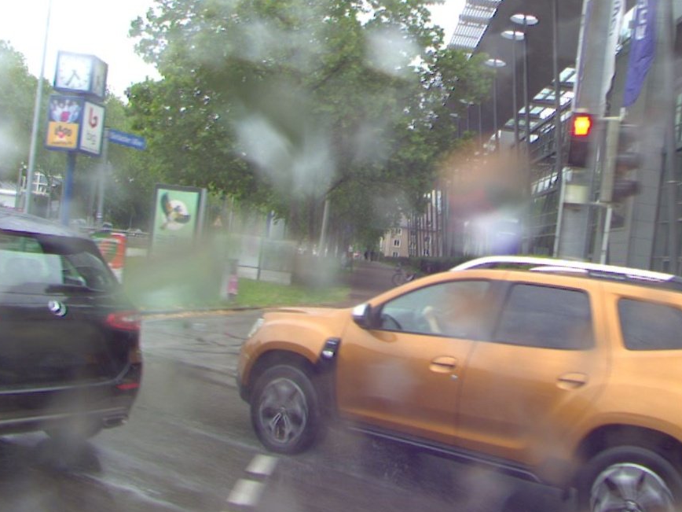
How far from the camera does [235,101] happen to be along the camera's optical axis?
29146 millimetres

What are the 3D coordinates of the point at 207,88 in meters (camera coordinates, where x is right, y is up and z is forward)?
(-5.16, 6.28, 31.08)

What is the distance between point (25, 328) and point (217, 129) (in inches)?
1090

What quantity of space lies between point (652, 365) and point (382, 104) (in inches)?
958

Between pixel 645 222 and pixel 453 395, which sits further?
pixel 645 222

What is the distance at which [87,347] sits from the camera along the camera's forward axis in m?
4.52

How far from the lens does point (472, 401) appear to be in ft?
16.3

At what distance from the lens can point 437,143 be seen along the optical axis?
118 ft

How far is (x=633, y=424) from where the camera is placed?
4.32m

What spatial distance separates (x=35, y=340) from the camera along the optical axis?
422cm

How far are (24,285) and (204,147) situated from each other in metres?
25.0

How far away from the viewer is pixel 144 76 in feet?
103

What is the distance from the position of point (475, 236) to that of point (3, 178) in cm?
4548

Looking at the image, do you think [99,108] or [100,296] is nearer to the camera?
[100,296]

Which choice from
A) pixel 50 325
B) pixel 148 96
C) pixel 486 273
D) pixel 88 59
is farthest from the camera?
pixel 148 96

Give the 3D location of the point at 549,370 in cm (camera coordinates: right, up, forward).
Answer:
(131, -68, 474)

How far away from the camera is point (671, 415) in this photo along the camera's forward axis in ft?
13.9

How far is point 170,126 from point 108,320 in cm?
2585

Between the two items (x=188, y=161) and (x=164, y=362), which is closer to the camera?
(x=164, y=362)

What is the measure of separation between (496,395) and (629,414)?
85 centimetres

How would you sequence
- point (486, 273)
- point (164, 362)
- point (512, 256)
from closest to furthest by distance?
point (164, 362)
point (512, 256)
point (486, 273)

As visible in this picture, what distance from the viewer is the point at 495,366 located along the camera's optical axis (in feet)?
16.2

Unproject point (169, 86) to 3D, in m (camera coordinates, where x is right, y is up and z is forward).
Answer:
(-6.14, 5.89, 28.89)
